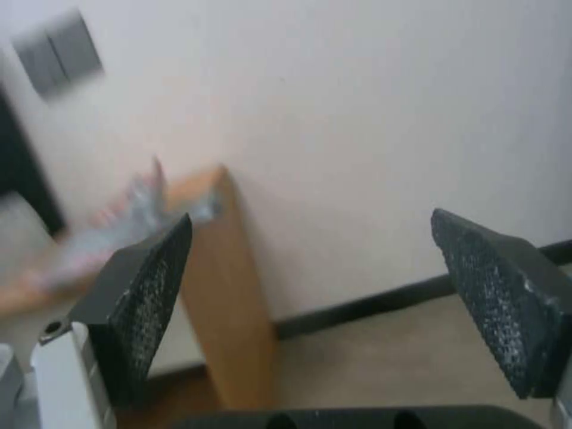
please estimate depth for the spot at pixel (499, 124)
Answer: Roughly 26.4 in.
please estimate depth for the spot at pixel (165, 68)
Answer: Roughly 25.9 in.
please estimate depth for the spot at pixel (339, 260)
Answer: Roughly 31.6 in.
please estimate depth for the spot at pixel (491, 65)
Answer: Roughly 24.8 in.
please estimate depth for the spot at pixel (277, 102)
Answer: Roughly 26.5 in.
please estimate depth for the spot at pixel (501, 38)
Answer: Roughly 24.1 in.
